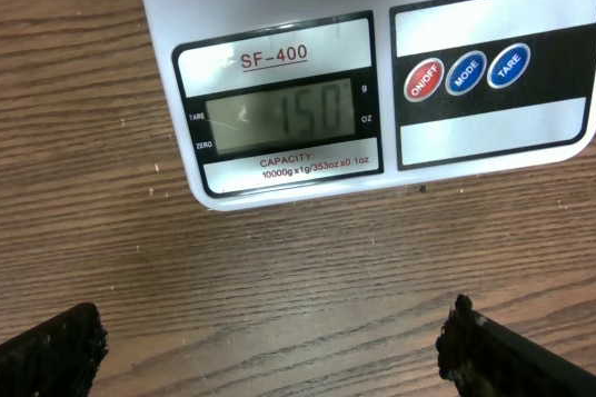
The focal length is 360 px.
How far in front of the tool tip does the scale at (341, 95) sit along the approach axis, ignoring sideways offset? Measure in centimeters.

5.9 cm

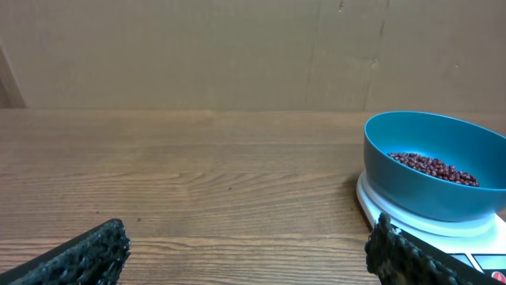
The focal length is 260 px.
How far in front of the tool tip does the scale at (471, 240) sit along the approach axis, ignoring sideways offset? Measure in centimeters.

12.8 cm

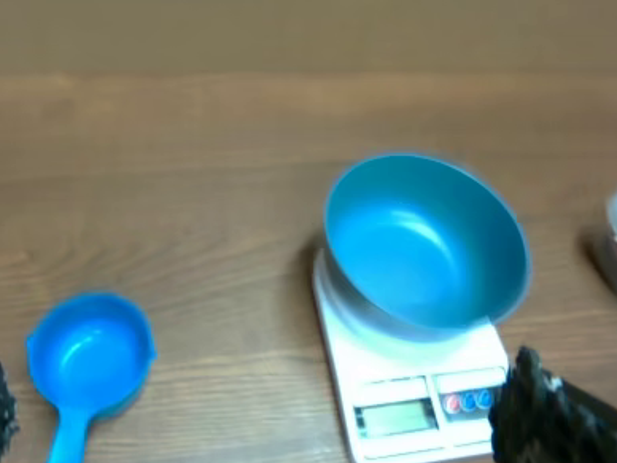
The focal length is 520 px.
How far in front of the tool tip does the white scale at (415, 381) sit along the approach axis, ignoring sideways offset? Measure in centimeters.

24.6 cm

